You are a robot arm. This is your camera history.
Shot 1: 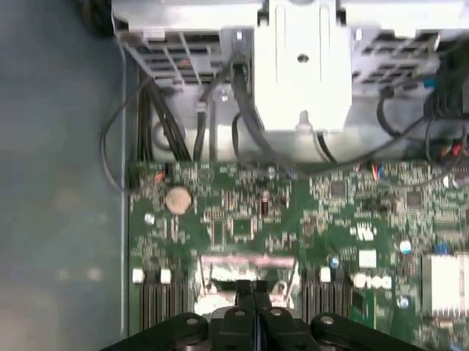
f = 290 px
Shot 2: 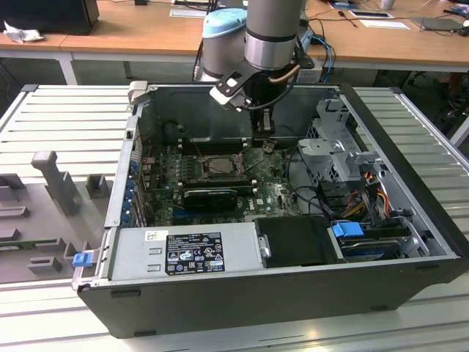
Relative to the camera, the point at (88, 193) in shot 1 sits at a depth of 17 cm.
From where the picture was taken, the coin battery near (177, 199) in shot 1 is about 22 cm away.
